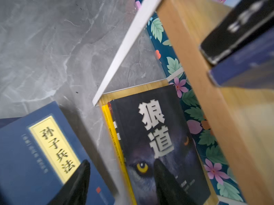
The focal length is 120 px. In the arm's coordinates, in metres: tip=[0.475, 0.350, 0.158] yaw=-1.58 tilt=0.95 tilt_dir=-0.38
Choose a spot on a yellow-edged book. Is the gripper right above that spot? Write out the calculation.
Yellow-edged book: pixel (113, 131)
Spot straight below the gripper: (84, 156)
Error right in the picture ≈ 0.035 m
Error up in the picture ≈ 0.037 m
Picture right, in the arm's axes = (cos(yaw), sin(yaw)) = (cos(-1.58), sin(-1.58)) = (-0.009, -1.000)
Picture up, in the arm's axes = (-sin(yaw), cos(yaw)) = (1.000, -0.009)
Move = error right × picture right + error up × picture up = 0.035 × (-0.009, -1.000) + 0.037 × (1.000, -0.009) = (0.037, -0.035) m
Goal = tip + move = (0.475, 0.350) + (0.037, -0.035) = (0.512, 0.315) m
Length of the move = √(0.037² + (-0.035)²) = 0.051 m
Lined up (within 0.02 m)? 0.051 ≥ 0.02, so no
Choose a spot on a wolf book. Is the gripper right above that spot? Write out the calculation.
Wolf book: pixel (158, 141)
Spot straight below the gripper: (84, 156)
Error right in the picture ≈ 0.115 m
Error up in the picture ≈ 0.021 m
Picture right, in the arm's axes = (cos(yaw), sin(yaw)) = (cos(-1.58), sin(-1.58)) = (-0.009, -1.000)
Picture up, in the arm's axes = (-sin(yaw), cos(yaw)) = (1.000, -0.009)
Move = error right × picture right + error up × picture up = 0.115 × (-0.009, -1.000) + 0.021 × (1.000, -0.009) = (0.020, -0.115) m
Goal = tip + move = (0.475, 0.350) + (0.020, -0.115) = (0.495, 0.235) m
Length of the move = √(0.020² + (-0.115)²) = 0.117 m
Lined up (within 0.02 m)? 0.117 ≥ 0.02, so no
